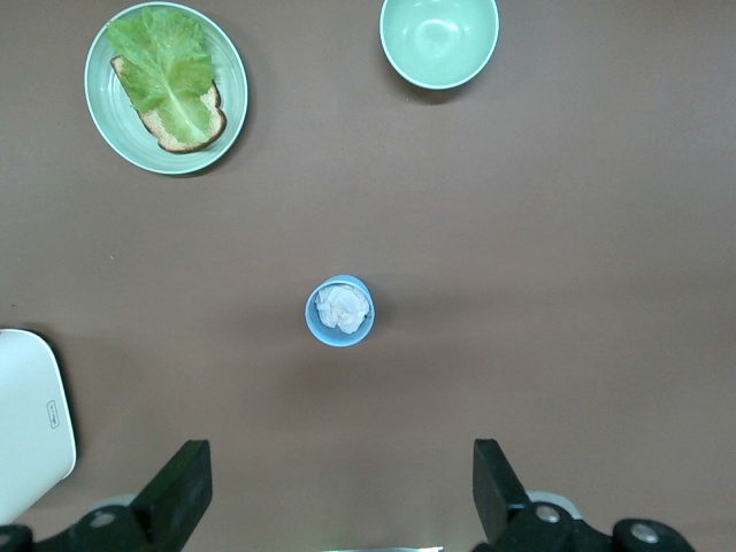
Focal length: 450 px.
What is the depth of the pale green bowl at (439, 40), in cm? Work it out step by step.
True span ≈ 13.1 cm
Opposite edges: (382, 44), (496, 44)
Span in pixels = 496 - 382 = 114 px
Depth = focal length · true span / span in pixels = 450 · 13.1 / 114 = 51.7 cm
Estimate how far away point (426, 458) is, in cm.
65.6
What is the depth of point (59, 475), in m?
0.613
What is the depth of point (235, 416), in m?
0.645
